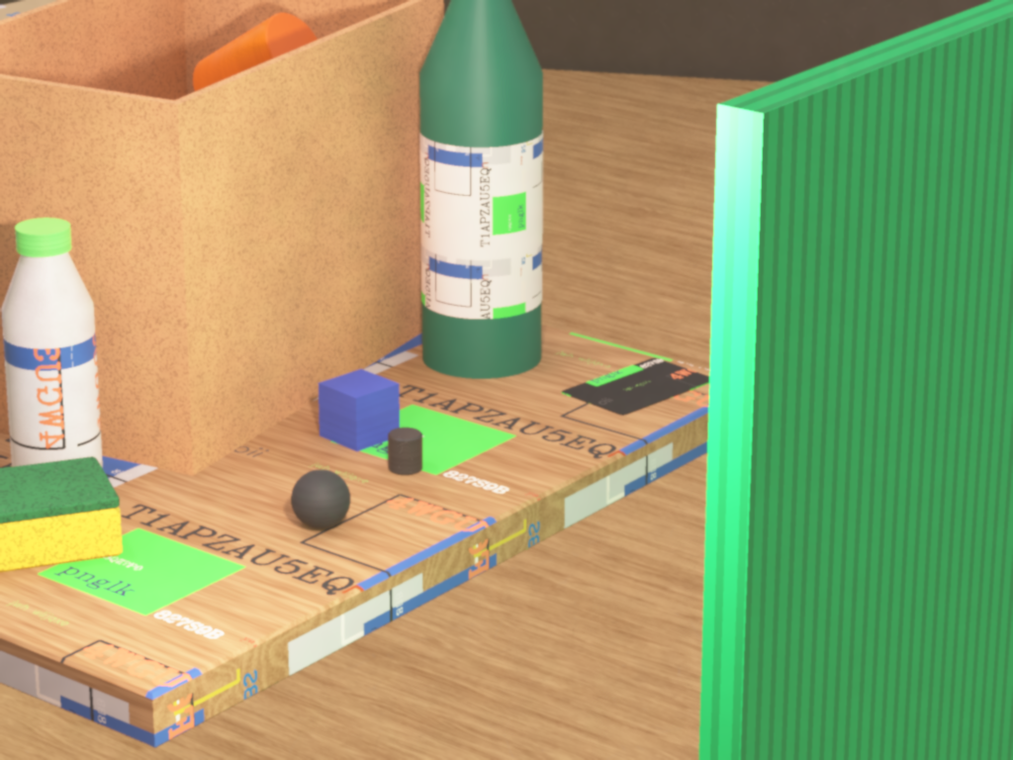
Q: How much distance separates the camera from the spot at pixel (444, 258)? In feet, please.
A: 5.7 ft
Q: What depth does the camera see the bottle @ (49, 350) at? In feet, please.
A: 5.1 ft
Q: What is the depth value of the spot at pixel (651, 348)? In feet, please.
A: 12.5 ft
